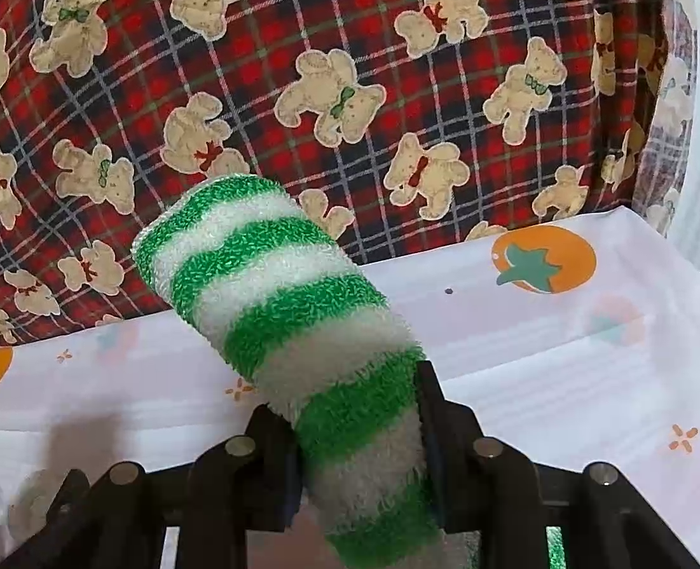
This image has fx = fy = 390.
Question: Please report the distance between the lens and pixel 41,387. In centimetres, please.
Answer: 27.9 centimetres

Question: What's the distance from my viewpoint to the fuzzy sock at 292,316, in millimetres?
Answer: 103 millimetres

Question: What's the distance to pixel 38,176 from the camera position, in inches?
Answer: 8.7 inches

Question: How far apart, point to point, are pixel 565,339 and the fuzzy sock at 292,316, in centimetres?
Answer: 19.8 centimetres

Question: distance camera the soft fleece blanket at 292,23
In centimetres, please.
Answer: 20.4 centimetres

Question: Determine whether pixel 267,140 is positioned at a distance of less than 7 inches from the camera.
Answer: No

